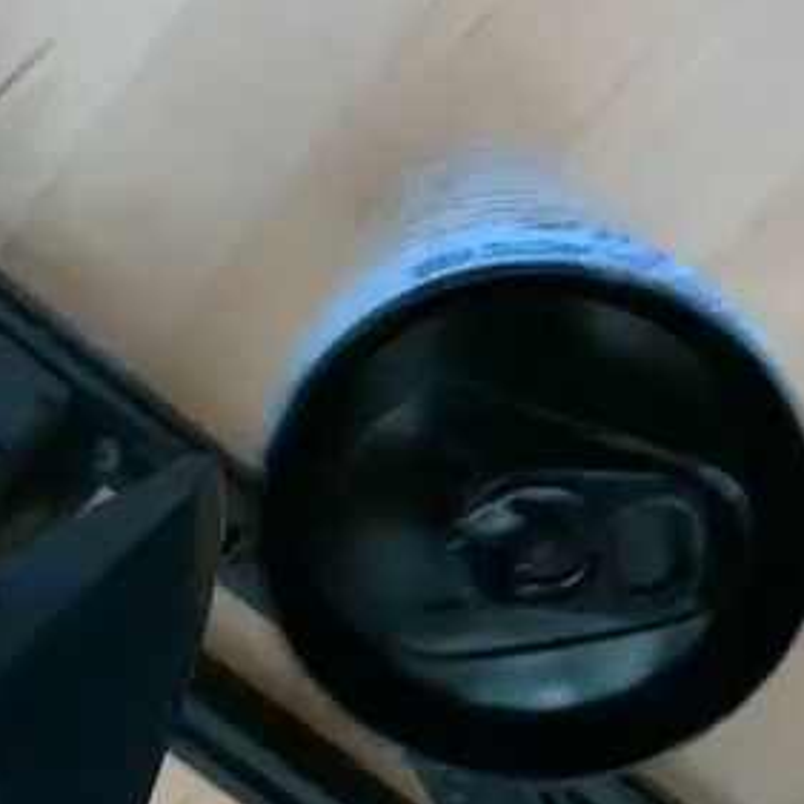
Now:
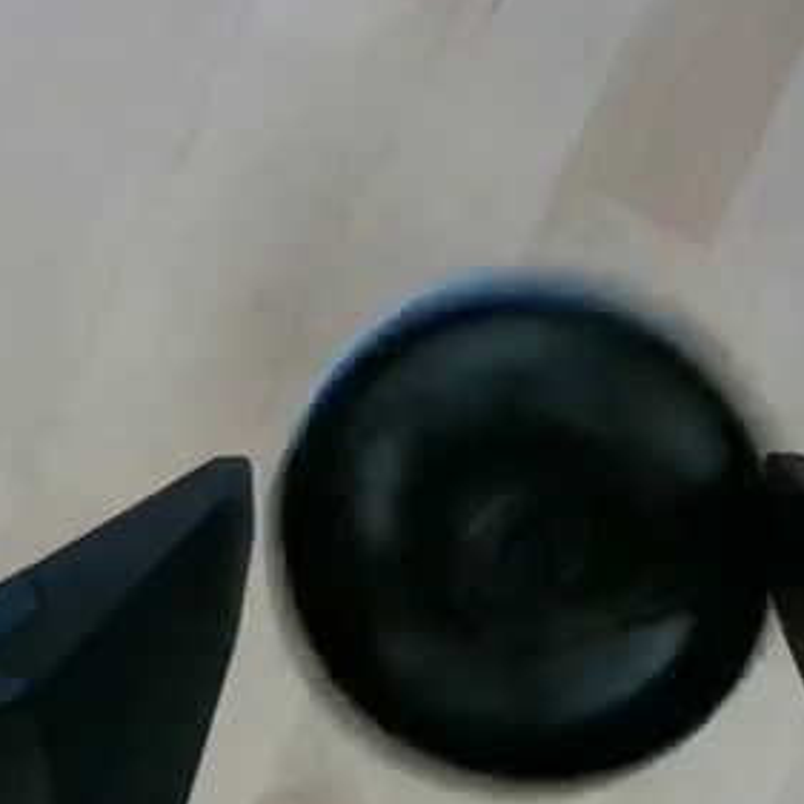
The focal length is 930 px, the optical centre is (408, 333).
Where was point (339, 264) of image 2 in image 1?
out of view
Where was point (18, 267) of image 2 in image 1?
out of view
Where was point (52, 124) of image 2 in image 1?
out of view
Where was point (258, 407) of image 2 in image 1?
out of view
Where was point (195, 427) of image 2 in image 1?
out of view
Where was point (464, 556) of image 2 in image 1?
moved
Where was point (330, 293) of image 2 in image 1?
out of view
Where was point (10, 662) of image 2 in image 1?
on the gripper
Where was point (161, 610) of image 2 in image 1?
on the gripper
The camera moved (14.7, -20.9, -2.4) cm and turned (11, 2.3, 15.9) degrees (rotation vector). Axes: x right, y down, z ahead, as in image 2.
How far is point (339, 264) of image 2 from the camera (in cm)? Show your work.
Match in image 1: out of view, so can't triangulate
Estimated depth ≈ 25.1 cm
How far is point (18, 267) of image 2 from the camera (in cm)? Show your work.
Match in image 1: out of view, so can't triangulate
Estimated depth ≈ 24.5 cm
